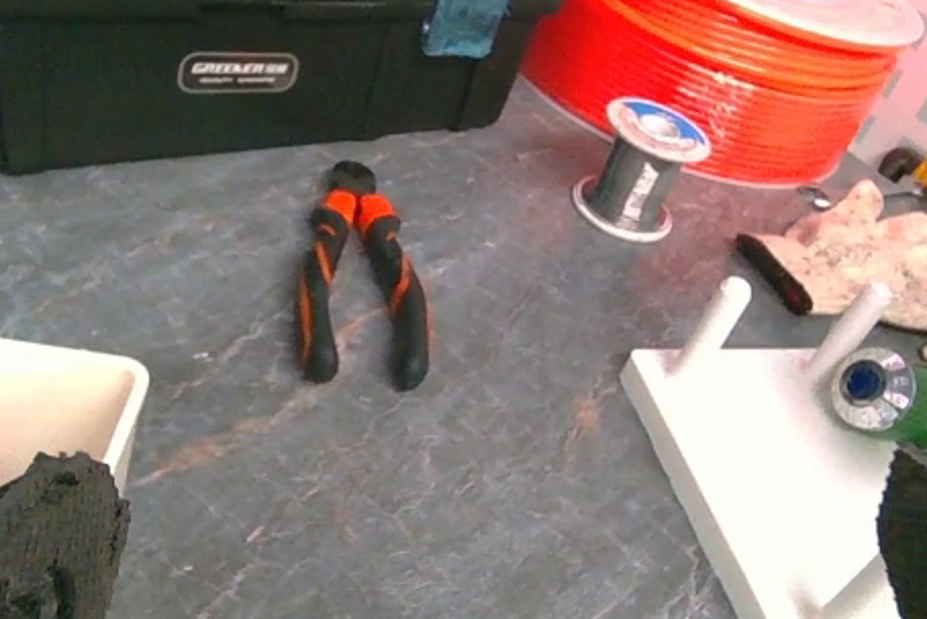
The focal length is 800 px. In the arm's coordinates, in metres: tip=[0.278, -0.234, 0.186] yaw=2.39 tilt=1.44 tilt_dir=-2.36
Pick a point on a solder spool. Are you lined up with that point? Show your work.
Solder spool: at (621, 201)
Where the gripper would land if lowered vertically: below the picture
Error right in the picture ≈ 0.105 m
Error up in the picture ≈ 0.366 m
Picture right, in the arm's axes = (cos(yaw), sin(yaw)) = (cos(2.39), sin(2.39)) = (-0.731, 0.683)
Picture up, in the arm's axes = (-sin(yaw), cos(yaw)) = (-0.683, -0.731)
Move = error right · picture right + error up · picture up = 0.105 · (-0.731, 0.683) + 0.366 · (-0.683, -0.731) = (-0.327, -0.196) m
New position = tip + move = (0.278, -0.234) + (-0.327, -0.196) = (-0.049, -0.430) m
Distance to move = √((-0.327)² + (-0.196)²) = 0.381 m
Lined up (within 0.02 m)? 0.381 ≥ 0.02, so no
